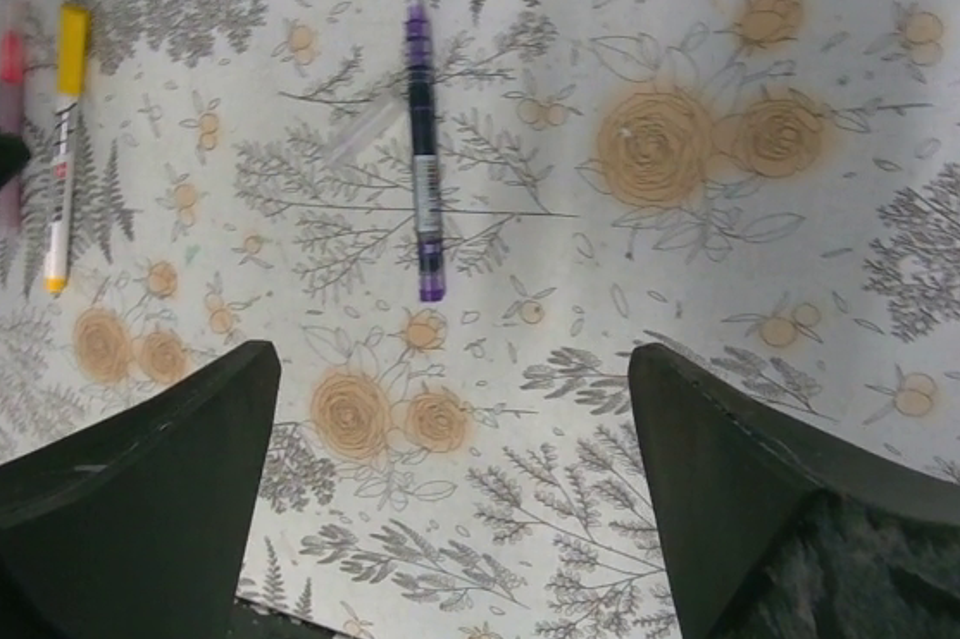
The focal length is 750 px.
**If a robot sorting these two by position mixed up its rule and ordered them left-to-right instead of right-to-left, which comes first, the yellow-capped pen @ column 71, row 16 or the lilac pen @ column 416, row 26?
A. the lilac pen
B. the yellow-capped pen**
B. the yellow-capped pen

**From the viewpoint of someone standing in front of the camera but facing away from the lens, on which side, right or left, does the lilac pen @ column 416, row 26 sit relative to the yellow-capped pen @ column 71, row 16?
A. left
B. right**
B. right

